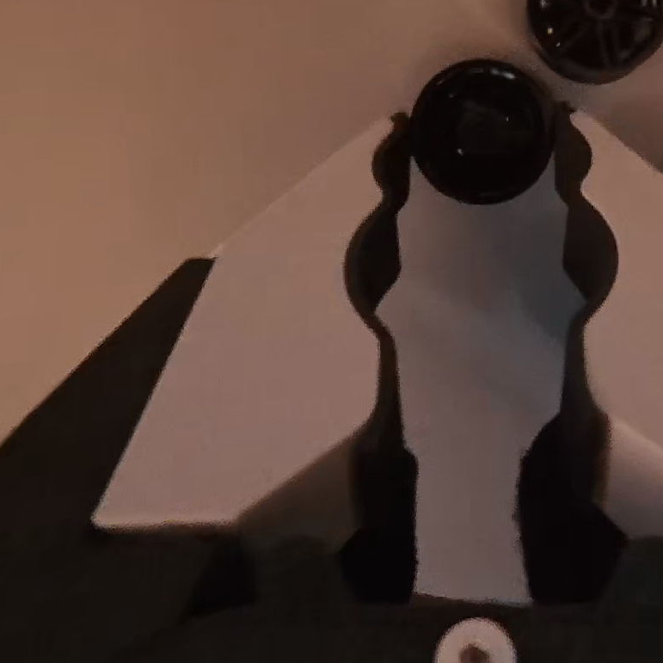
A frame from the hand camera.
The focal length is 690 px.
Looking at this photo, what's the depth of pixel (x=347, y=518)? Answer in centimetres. 7.9 centimetres
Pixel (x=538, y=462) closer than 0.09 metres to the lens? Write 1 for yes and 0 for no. 0
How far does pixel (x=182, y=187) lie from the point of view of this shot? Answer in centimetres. 17.2 centimetres
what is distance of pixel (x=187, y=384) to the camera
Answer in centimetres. 8.4 centimetres
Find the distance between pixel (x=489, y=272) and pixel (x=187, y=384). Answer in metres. 0.092 metres
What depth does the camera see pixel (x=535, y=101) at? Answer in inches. 5.3 inches
